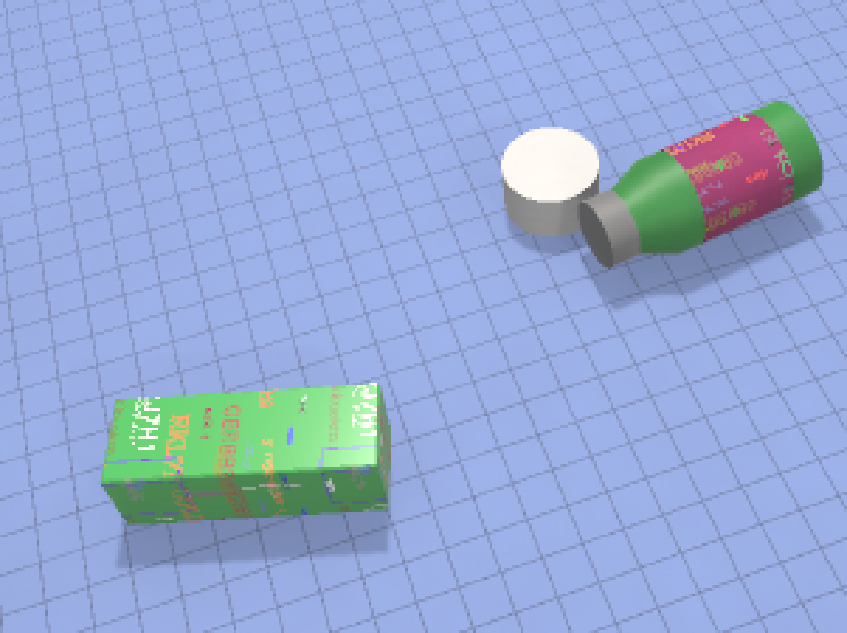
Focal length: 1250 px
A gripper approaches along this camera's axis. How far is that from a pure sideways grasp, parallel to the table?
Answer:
approximately 55 degrees
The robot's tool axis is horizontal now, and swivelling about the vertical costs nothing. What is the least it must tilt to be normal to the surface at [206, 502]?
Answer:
approximately 0 degrees
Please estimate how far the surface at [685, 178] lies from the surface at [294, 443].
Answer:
approximately 0.188 m
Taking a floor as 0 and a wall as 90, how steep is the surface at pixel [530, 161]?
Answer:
approximately 0 degrees
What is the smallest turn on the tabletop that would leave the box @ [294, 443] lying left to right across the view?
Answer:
approximately 0 degrees
